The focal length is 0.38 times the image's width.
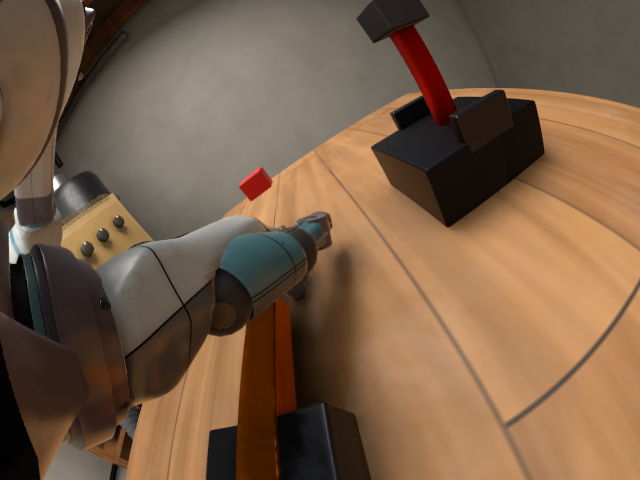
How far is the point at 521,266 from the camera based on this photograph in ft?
0.334

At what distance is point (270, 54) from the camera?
61.11 inches

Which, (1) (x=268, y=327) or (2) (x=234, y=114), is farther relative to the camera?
(2) (x=234, y=114)

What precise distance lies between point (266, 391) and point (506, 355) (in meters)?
0.116

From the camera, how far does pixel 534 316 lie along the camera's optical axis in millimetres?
80

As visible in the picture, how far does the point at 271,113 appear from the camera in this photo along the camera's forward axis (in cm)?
180.1

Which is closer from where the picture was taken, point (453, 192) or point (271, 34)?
point (453, 192)

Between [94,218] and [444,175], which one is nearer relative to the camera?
[444,175]

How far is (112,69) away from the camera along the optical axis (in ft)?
4.182

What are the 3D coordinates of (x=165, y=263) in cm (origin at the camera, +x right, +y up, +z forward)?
(-5.2, -0.8, 7.1)

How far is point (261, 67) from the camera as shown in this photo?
159.8 cm

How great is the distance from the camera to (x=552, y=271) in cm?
8.6

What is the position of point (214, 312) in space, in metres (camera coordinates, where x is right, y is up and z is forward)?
(-0.040, -0.028, 0.084)

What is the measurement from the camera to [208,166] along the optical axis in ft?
6.326

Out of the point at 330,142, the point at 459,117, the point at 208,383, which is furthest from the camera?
the point at 330,142

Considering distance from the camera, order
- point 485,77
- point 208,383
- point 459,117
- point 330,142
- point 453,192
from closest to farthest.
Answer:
point 459,117 < point 453,192 < point 208,383 < point 330,142 < point 485,77

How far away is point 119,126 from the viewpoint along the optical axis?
5.140 ft

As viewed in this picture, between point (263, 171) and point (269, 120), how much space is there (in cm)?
181.3

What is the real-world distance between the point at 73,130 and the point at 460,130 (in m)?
3.156

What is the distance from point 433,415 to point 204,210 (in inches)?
92.72

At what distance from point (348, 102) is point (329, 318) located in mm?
2078

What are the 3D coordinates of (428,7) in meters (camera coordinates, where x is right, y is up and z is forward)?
(1.027, 2.202, 1.389)

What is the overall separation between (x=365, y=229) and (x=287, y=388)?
0.152m
